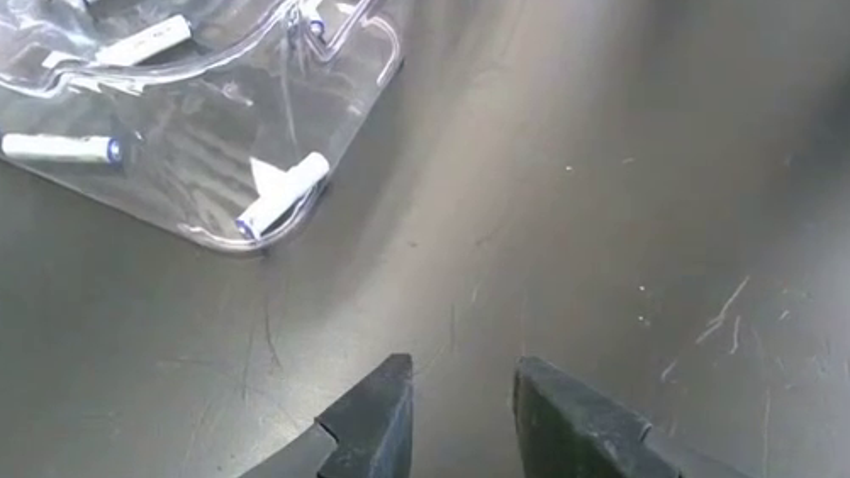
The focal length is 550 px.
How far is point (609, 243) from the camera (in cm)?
23.5
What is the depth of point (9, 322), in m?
0.206
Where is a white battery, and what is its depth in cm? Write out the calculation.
Pixel: (58, 148)
Endpoints: (2, 147), (121, 150)
Apparent size = sqrt((121 - 2)**2 + (150 - 147)**2) = 119 px
Actual size ~ 4.7 cm
Depth = focal length * actual size / apparent size = 550 * 4.7 / 119 = 21.7 cm
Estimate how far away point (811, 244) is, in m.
0.241
